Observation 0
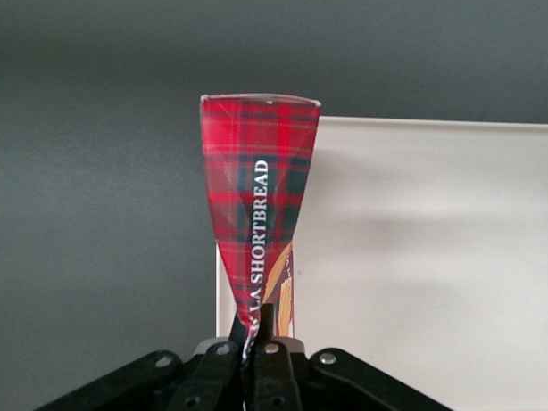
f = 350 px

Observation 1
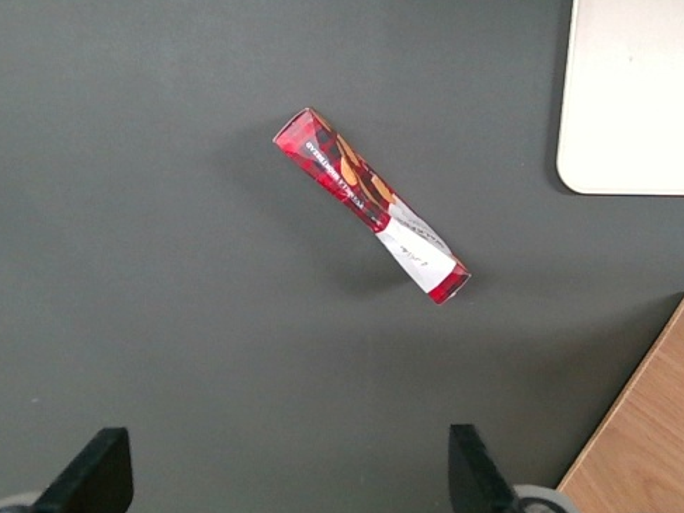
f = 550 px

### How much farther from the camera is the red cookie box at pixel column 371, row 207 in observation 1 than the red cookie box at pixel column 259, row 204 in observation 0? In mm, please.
358

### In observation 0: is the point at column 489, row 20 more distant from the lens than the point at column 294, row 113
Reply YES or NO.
YES.

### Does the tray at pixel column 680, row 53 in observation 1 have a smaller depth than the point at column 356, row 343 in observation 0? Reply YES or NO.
NO.

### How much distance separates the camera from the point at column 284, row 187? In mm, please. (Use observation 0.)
114

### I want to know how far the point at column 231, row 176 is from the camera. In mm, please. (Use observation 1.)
564

